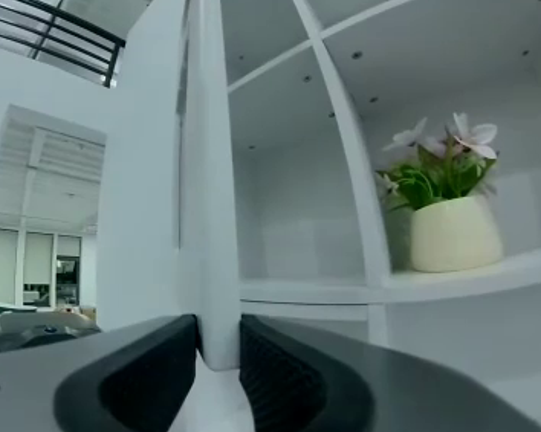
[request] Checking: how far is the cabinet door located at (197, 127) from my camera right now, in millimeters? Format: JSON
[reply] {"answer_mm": 112}
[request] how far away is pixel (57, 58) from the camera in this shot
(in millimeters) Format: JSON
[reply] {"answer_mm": 1258}
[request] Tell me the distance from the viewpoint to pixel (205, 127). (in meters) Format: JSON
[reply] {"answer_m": 0.110}
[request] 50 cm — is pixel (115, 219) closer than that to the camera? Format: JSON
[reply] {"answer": false}
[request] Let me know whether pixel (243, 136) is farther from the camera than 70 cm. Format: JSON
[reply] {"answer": false}
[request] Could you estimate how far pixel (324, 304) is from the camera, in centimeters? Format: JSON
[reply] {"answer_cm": 23.5}
